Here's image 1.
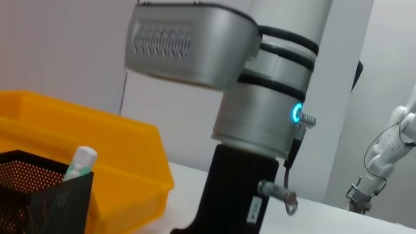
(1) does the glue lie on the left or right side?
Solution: left
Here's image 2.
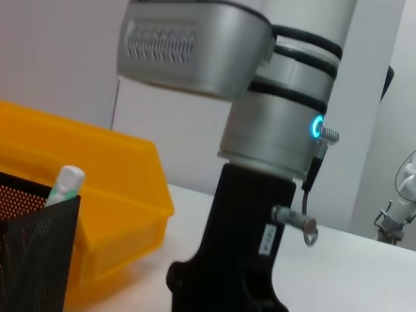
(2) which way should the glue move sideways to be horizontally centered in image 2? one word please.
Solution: right
